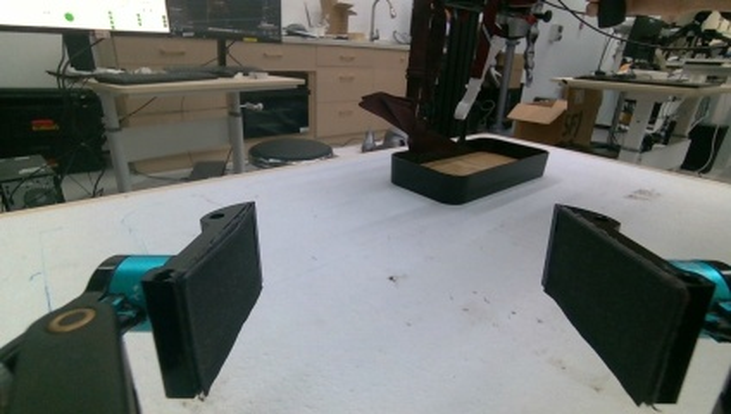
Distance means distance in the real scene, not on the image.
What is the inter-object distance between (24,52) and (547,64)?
171.00 inches

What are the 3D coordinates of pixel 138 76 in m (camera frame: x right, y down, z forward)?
(-0.789, -0.452, 1.290)

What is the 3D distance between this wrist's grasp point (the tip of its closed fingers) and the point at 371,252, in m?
0.16

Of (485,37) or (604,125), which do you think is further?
(604,125)

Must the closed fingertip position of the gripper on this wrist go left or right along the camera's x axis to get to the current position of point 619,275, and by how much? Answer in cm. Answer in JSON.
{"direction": "right", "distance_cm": 4.2}

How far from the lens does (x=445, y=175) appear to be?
14.17 inches

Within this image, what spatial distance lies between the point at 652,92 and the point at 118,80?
6.754 feet

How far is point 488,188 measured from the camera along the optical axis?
0.39m

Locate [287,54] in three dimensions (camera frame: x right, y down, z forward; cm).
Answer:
(-56.0, -108.4, 265.1)

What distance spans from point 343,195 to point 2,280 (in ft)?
0.84

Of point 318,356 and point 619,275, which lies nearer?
point 619,275

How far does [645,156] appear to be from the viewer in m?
1.92

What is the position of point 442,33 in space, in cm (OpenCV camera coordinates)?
(7.1, -16.2, 34.9)

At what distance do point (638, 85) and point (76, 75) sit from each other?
226.0 cm

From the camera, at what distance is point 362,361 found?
17.8 cm

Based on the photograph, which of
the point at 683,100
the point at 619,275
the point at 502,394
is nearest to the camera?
the point at 619,275

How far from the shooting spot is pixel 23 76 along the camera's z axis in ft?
7.08

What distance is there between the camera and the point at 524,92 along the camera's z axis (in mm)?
3733

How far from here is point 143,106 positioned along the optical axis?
6.996ft

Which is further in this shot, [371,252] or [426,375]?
[371,252]

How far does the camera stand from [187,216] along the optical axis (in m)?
0.32

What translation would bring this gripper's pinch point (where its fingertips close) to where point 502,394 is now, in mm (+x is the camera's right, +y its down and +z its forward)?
(50, 75, 50)

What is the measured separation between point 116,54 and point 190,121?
71.2 cm

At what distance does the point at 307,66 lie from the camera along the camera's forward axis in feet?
9.13

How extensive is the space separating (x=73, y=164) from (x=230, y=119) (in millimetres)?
1081

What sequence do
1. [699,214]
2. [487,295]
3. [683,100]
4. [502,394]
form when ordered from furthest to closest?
[683,100]
[699,214]
[487,295]
[502,394]

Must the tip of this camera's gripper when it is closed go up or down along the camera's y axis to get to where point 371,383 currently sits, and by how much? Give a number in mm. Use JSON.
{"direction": "down", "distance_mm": 71}
